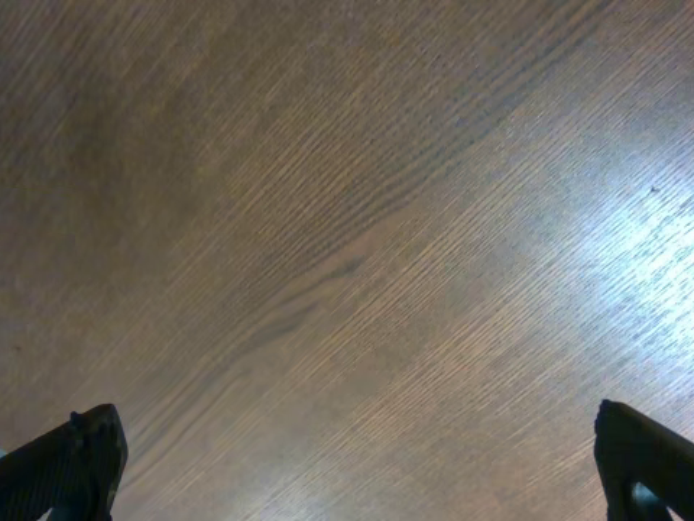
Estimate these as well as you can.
| the point at [415, 378] z-depth (centimeters) | 27.9 |
| sensor-to-point at [489, 395] distance (centimeters) | 27.9 |
| deeper of the point at [581, 129] and the point at [326, 387] | point at [326, 387] |
| point-to-point distance the point at [472, 458]–the point at [438, 35] (centimeters) | 24.4 |
| distance camera to the point at [213, 390] (centimeters) | 29.1 |
